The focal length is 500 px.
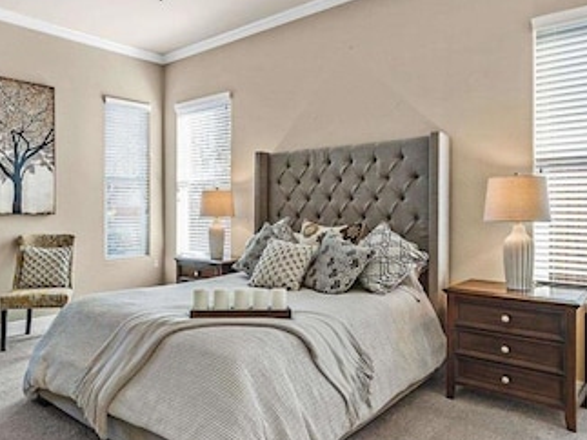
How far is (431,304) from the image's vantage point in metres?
3.51

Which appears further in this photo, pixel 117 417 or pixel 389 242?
pixel 389 242

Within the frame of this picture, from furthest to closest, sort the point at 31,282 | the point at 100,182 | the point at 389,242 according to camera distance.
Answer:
the point at 100,182
the point at 31,282
the point at 389,242

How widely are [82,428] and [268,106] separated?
10.6 feet

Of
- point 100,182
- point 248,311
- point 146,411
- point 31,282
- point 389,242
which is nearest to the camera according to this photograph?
point 146,411

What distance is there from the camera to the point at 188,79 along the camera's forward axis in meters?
5.48

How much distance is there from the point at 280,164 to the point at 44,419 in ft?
9.09

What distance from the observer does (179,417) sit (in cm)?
196

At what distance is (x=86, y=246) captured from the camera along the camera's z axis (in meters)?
4.98

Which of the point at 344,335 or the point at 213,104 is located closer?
the point at 344,335

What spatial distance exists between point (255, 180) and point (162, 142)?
172 cm

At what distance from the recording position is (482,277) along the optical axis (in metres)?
3.58

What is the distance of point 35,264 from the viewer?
14.2 ft

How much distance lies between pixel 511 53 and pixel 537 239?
4.06ft

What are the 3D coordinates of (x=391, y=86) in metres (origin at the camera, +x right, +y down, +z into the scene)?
(0.75, -1.06, 4.00)

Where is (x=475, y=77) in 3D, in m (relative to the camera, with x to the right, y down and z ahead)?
(1.24, -1.00, 3.59)

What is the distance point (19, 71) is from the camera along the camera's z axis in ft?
14.4

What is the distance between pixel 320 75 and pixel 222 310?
8.72 feet

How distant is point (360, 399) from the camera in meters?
2.48

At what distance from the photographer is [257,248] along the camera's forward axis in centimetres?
401

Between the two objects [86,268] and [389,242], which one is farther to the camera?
[86,268]

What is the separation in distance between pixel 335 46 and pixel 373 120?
30.6 inches

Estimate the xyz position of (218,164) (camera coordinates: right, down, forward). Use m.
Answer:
(-0.82, -0.59, 5.22)
